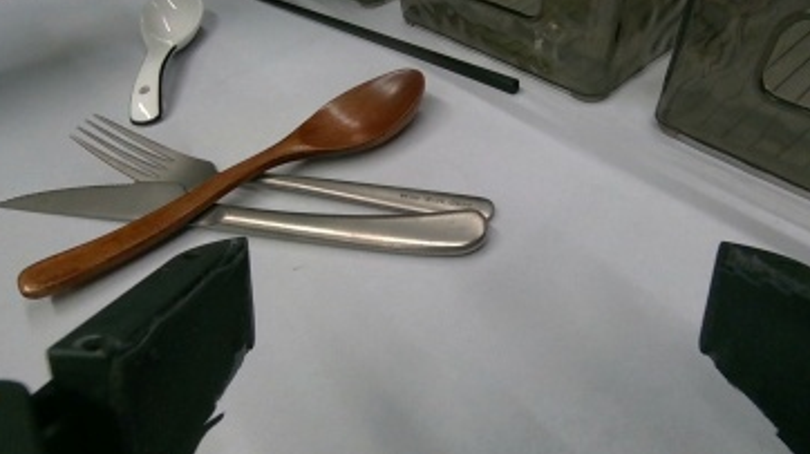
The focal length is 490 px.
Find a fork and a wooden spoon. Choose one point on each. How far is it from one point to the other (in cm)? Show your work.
Fork: at (148, 162), depth ≈ 23.5 cm
Wooden spoon: at (370, 112), depth ≈ 21.8 cm
Gap in the image plane ≈ 11.1 cm
Depth gap = 23.5 - 21.8 = 1.7 cm
Distance = √(gap in the image plane² + depth gap²) = √(11.1² + 1.7²) = 11.2 cm
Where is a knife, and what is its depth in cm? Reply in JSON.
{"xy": [441, 233], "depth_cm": 18.0}
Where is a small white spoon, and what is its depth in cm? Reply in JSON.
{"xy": [171, 14], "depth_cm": 32.4}
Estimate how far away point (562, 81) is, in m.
0.235
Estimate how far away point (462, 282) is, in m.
0.170
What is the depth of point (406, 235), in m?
0.182
